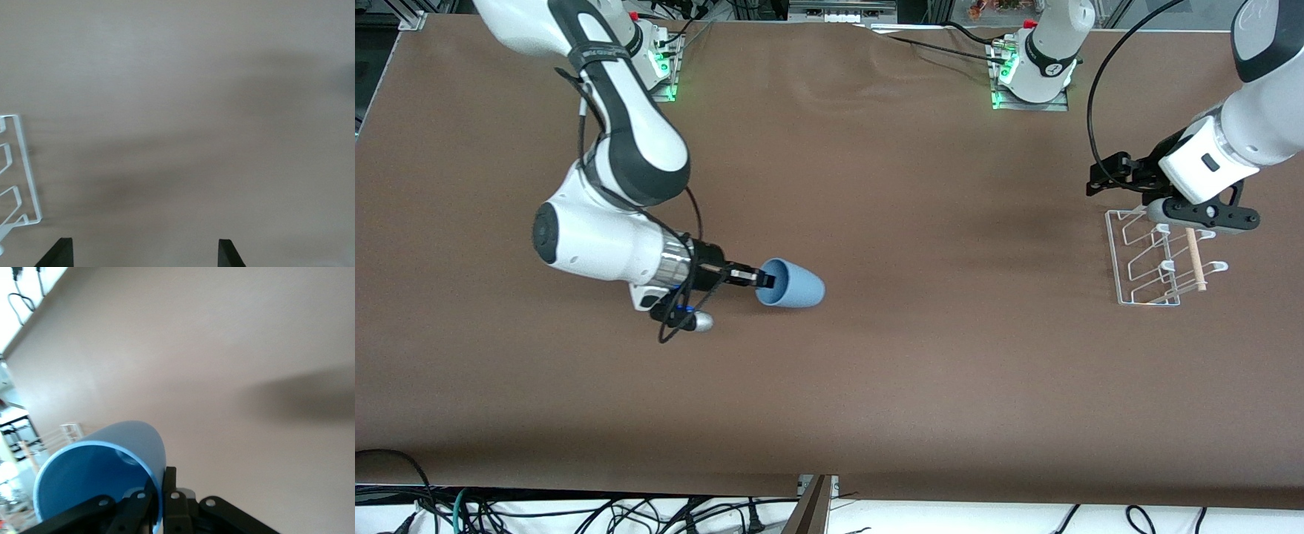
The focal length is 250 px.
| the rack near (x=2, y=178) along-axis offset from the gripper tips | 32 cm |
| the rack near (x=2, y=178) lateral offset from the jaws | left by 31 cm |
